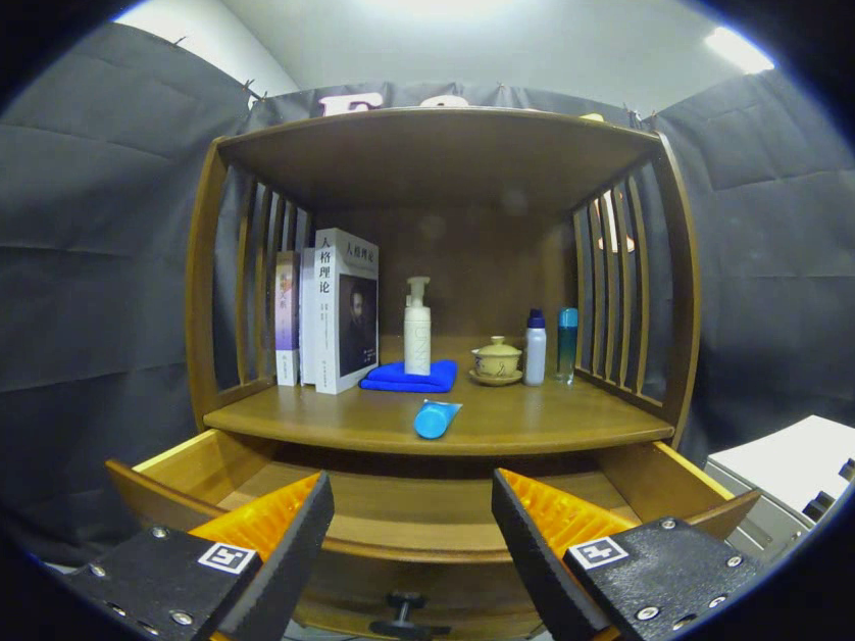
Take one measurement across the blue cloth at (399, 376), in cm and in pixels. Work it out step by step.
Real span: about 13.9 cm
Edge pixels: (367, 376), (455, 376)
Span in pixels = 455 - 367 = 88 px
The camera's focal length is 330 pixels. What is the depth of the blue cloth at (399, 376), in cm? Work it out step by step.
Distance = focal length * real span / span in pixels = 330 * 13.9 / 88 = 52.1 cm
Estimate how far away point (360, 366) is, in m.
0.550
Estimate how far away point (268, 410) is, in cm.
38.2
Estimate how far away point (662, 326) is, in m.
1.002
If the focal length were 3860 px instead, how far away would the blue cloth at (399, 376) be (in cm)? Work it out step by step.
Distance = focal length * real span / span in pixels = 3860 * 13.9 / 88 = 609.7 cm
